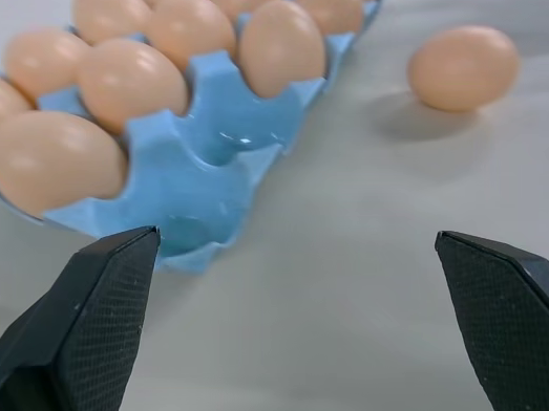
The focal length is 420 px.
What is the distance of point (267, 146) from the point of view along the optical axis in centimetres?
17.7

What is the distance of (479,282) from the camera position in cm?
8.5

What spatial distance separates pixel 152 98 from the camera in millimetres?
151

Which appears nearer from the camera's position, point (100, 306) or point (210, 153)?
point (100, 306)

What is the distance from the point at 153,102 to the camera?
0.15m

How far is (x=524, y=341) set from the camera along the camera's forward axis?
69 millimetres

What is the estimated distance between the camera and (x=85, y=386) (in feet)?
0.20

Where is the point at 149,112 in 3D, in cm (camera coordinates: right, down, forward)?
(-4.6, -3.4, 15.1)

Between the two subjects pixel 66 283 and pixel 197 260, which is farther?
pixel 197 260

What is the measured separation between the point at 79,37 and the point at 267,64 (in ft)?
0.30

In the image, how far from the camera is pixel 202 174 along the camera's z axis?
14.8cm

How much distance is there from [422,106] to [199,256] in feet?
0.47

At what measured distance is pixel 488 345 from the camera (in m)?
0.08

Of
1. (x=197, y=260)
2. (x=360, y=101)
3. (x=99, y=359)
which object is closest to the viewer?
(x=99, y=359)

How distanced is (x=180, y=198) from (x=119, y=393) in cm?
8.5

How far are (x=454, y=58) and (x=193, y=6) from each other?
0.11m

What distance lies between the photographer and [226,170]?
0.490 feet

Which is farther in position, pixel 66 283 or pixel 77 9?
pixel 77 9

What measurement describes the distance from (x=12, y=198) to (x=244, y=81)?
0.337 feet

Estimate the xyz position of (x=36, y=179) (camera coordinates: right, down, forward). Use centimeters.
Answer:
(-7.5, -0.8, 12.8)

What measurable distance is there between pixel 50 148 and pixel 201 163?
0.158 ft

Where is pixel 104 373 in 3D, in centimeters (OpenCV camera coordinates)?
(-2.9, 2.8, 6.8)

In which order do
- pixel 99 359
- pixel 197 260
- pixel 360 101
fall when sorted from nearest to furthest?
pixel 99 359 → pixel 197 260 → pixel 360 101
